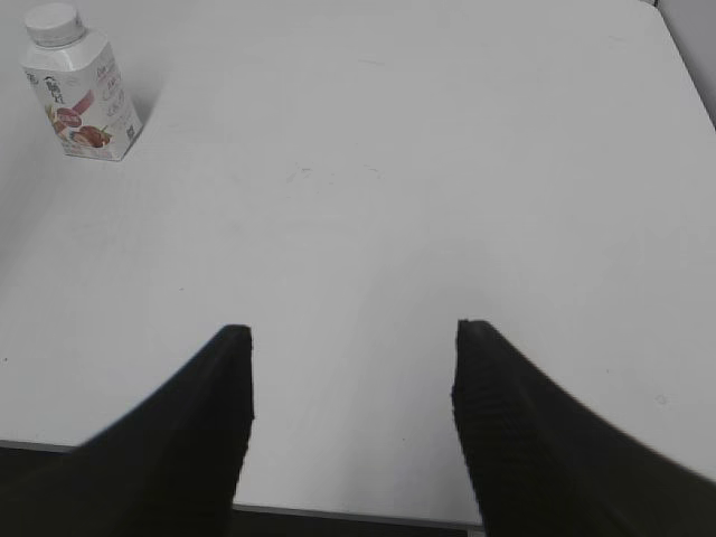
Tell me by how much pixel (278, 130) is farther from the camera than pixel (647, 278).
Answer: 86 millimetres
What's the distance from my viewpoint to pixel (621, 220)?
Answer: 437 millimetres
depth of pixel (530, 69)
Answer: 547 millimetres
i need the depth for pixel (270, 437)
Answer: 332 millimetres
Is pixel (79, 505) farther from the camera than pixel (677, 382)? Return a boolean.
Answer: False
Could you work out the distance between pixel (79, 505) and pixel (270, 437)?
Answer: 286 millimetres
